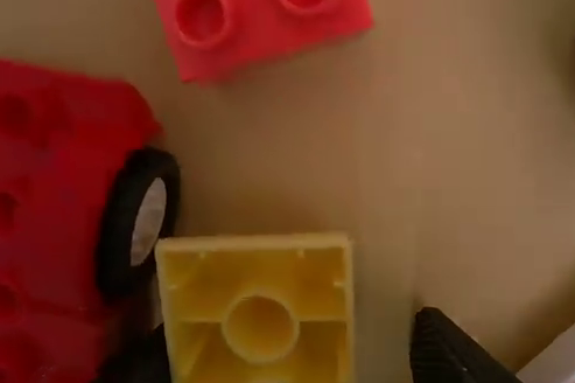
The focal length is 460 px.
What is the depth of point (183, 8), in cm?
7.0
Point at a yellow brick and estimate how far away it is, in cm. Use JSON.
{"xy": [259, 367], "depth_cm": 7.4}
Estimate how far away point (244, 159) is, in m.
0.096
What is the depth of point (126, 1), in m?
0.092
